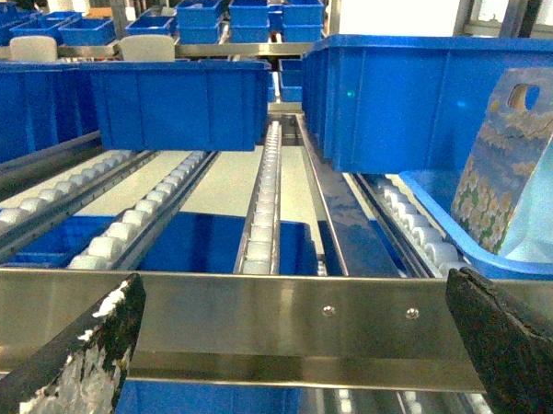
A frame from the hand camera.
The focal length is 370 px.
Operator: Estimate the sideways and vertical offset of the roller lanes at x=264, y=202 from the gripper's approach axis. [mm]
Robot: 10 mm left, then 168 mm down
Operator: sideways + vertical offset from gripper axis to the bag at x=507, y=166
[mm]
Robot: 186 mm right, then 57 mm down
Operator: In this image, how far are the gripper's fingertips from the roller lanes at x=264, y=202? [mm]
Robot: 362 mm
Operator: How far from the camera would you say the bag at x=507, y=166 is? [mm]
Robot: 295 mm
